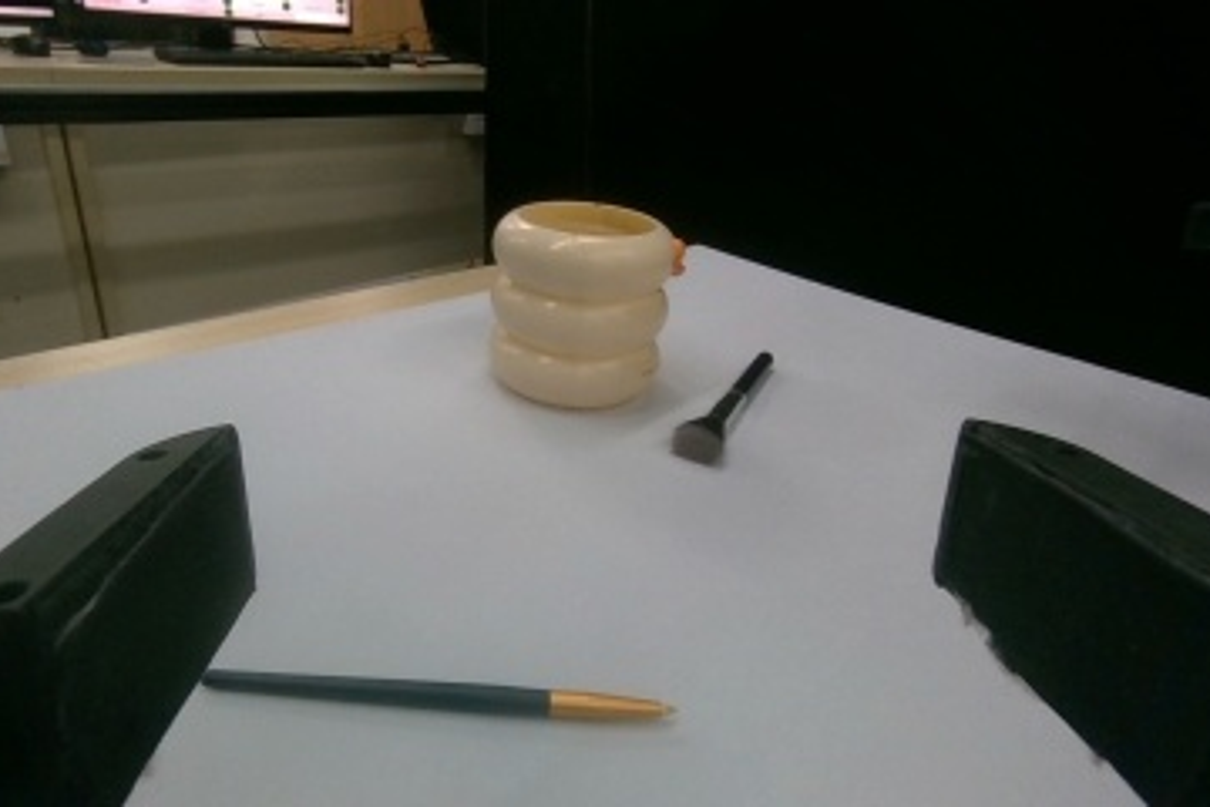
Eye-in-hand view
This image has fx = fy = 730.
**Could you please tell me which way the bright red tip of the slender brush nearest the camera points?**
The tip of that slender brush is actually gold rather than red, and it points to the right.

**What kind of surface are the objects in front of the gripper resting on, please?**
A plain white tabletop covering.

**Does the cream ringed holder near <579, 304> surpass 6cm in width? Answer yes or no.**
Yes

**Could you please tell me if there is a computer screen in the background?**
Yes, part of a lit screen is visible at the upper left.

